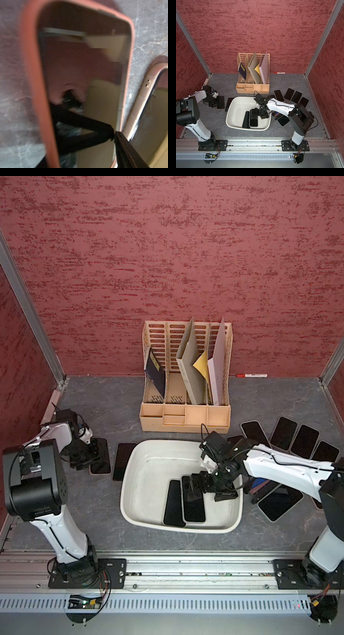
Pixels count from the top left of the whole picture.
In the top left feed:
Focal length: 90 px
Judge whether the point at (156, 38) lies more than 200 mm away from the camera.
[1] No
[2] Yes
Answer: 1
Judge whether the beige-cased phone at (161, 109) lies more than 80 mm away from the camera.
[1] No
[2] Yes
Answer: 2
Judge whether the point at (140, 98) lies more than 200 mm away from the camera.
[1] No
[2] Yes
Answer: 1
Judge whether the point at (153, 116) lies more than 200 mm away from the camera.
[1] Yes
[2] No
Answer: 2
Judge whether the point at (52, 79) lies more than 100 mm away from the camera.
[1] No
[2] Yes
Answer: 1
Judge whether the point at (0, 140) lies more than 200 mm away from the camera.
[1] Yes
[2] No
Answer: 2
